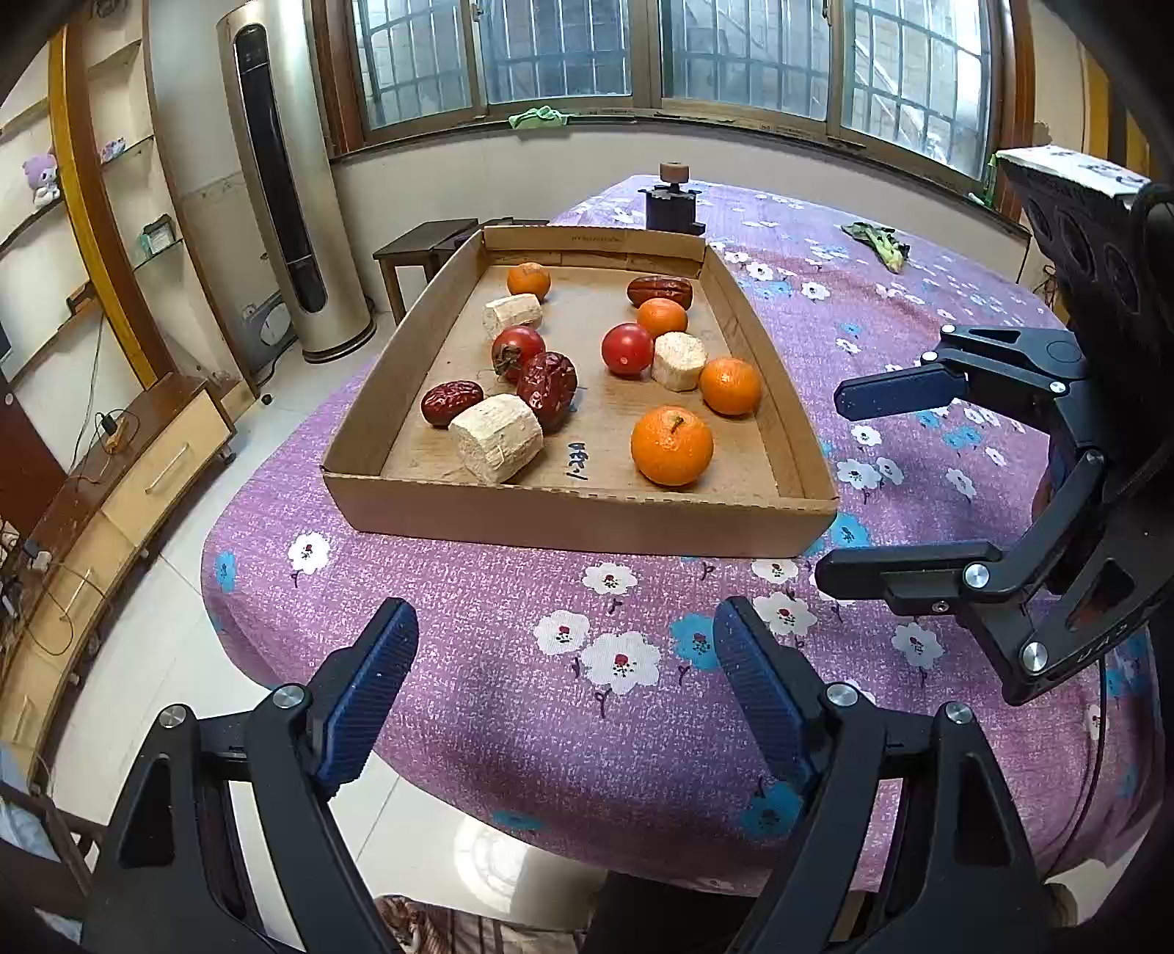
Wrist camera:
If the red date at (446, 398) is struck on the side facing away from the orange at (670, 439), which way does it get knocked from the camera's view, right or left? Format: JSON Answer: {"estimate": "right"}
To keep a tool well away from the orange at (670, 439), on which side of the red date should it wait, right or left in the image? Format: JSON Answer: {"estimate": "left"}
